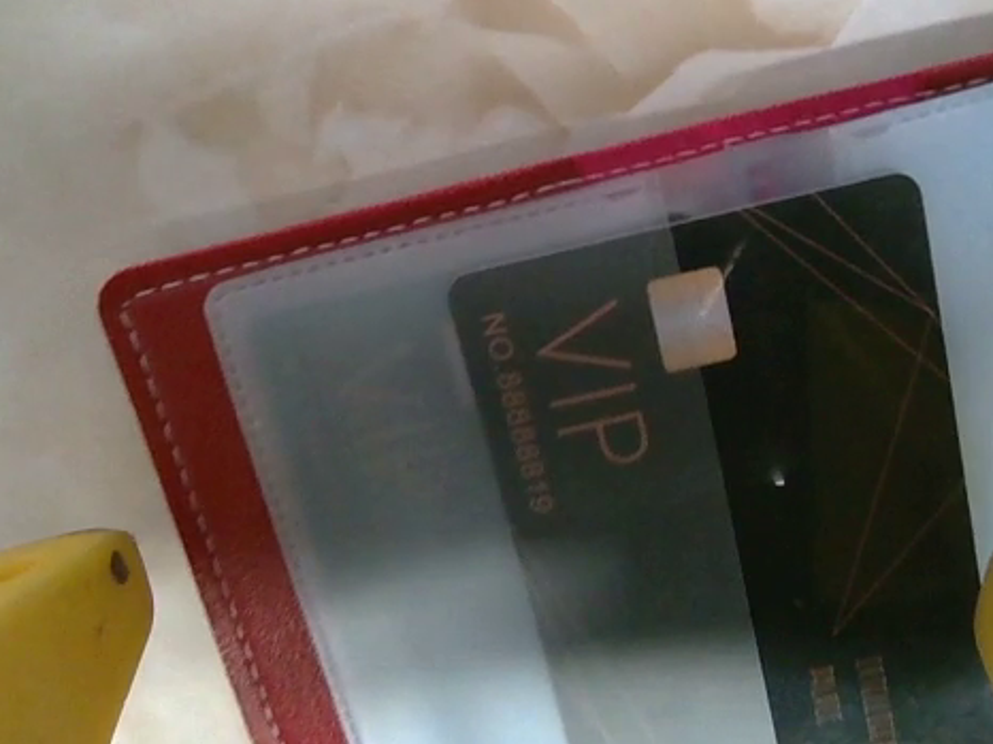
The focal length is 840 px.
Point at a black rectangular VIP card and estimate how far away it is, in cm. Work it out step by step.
Location: (714, 393)
Endpoints: (518, 542), (961, 473)
Apparent span = sqrt((961 - 518)^2 + (542 - 473)^2) = 448 px
Real span ≈ 5.4 cm
Depth = focal length * real span / apparent span = 840 * 5.4 / 448 = 10.1 cm
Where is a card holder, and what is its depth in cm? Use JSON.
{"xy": [403, 410], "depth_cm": 9.8}
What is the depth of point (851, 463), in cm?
9.9
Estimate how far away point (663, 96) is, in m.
0.103
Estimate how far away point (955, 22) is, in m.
0.104
